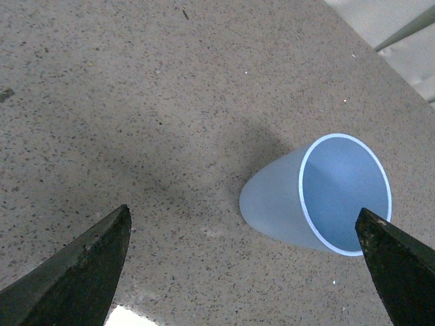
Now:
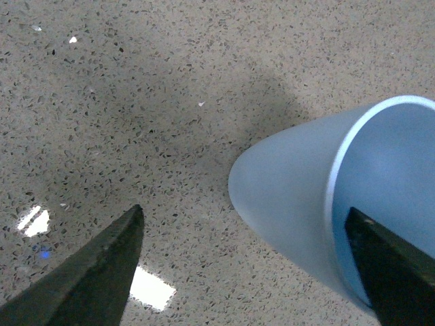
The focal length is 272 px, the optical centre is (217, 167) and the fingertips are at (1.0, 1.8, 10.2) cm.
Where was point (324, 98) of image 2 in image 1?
[300, 138]
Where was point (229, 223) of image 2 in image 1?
[243, 234]
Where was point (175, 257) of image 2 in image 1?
[208, 262]
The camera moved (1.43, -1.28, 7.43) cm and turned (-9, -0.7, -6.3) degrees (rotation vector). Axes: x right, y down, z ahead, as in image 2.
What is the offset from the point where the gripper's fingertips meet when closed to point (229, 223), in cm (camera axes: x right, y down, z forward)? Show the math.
Same point in image 1: (243, 234)
Lens distortion: small
Without the rotation = (243, 234) rotated by (9, 0.7, 6.3) degrees = (241, 193)
Shift in y = 193 - 223 = -30 px
Pixels from centre = 193 - 167 = 26 px
Depth = (focal length * move down - pixels from centre * move ahead) / shift = (272 * (-1.28) - 26 * 7.43) / (-30) = (-348.16 - 193.18) / (-30) = -541.34 / (-30) = 18.0 cm
Right of the camera = (x - centre x) * depth / focal length = (229 - 217) * 18.0 / 272 = 0.8 cm
Down from the camera = (y - centre y) * depth / focal length = (223 - 167) * 18.0 / 272 = 3.7 cm
Offset = (right, down, depth) - fingertips = (0.8, 3.7, 18.0) - (1.0, 1.8, 10.2) = (-0.2, 1.9, 7.8) cm
Between the fingers? no
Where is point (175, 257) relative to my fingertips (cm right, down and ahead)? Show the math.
Same point in image 1: (208, 262)
Lens distortion: small
Without the rotation = (208, 262) rotated by (9, 0.7, 6.3) degrees = (204, 215)
Shift in y = 215 - 257 = -42 px
Pixels from centre = 215 - 167 = 48 px
Depth = (focal length * move down - pixels from centre * move ahead) / shift = (272 * (-1.28) - 48 * 7.43) / (-42) = (-348.16 - 356.64) / (-42) = -704.8 / (-42) = 16.8 cm
Right of the camera = (x - centre x) * depth / focal length = (175 - 217) * 16.8 / 272 = -2.6 cm
Down from the camera = (y - centre y) * depth / focal length = (257 - 167) * 16.8 / 272 = 5.6 cm
Offset = (right, down, depth) - fingertips = (-2.6, 5.6, 16.8) - (1.0, 1.8, 10.2) = (-3.6, 3.8, 6.6) cm
Between the fingers? no
